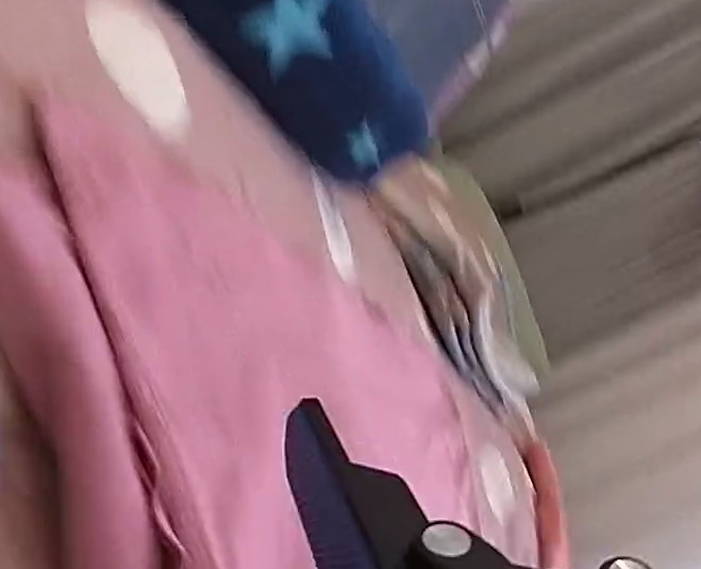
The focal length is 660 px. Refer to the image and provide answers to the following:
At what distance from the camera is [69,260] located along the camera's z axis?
14.9cm

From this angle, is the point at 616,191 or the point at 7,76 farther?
the point at 616,191

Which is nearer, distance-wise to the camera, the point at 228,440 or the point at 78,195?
the point at 78,195

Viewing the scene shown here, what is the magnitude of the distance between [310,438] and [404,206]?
23.60 inches

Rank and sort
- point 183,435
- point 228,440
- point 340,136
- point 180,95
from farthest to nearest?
1. point 340,136
2. point 180,95
3. point 228,440
4. point 183,435

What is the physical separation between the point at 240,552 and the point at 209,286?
9.4 cm

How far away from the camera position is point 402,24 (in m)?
1.25

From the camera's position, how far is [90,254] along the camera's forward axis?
16.1 cm

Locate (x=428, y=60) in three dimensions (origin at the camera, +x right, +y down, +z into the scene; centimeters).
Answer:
(18.8, -47.5, 137.1)

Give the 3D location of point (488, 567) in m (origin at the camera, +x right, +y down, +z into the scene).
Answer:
(0.020, 0.036, 0.079)

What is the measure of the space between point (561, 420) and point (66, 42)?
59.14 inches

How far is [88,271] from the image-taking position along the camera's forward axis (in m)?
0.16

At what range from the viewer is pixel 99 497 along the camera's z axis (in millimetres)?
124

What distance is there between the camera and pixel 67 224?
158 mm

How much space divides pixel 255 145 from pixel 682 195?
56.10 inches

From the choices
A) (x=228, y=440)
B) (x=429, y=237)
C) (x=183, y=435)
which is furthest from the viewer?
(x=429, y=237)

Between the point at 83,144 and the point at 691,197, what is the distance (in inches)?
62.42

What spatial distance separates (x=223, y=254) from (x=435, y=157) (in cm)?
144.7

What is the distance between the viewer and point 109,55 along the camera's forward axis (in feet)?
0.78

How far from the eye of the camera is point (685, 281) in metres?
1.43

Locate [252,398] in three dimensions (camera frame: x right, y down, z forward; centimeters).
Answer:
(-3.3, 3.9, 22.3)

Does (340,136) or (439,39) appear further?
(439,39)

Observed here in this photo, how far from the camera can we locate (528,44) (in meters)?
1.76
